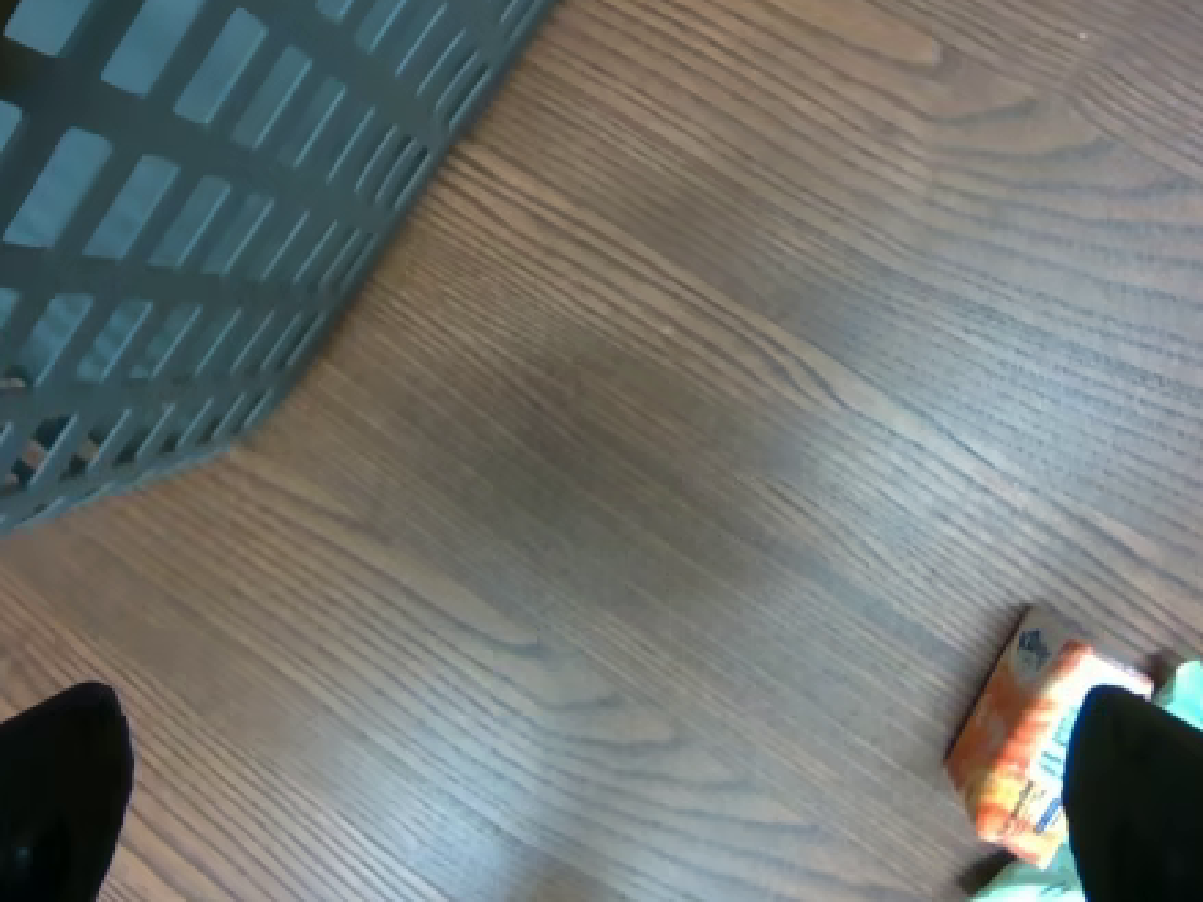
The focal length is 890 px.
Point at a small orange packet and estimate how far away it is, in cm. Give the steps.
Location: (1009, 749)
Edges: (981, 838), (1090, 648)
Apparent size = √((1090 - 981)² + (838 - 648)²) = 219 px
Actual size ≈ 7.4 cm
Depth = focal length × actual size / apparent size = 890 × 7.4 / 219 = 30.1 cm
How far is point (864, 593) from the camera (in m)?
0.351
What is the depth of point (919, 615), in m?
0.348
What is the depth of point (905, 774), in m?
0.351
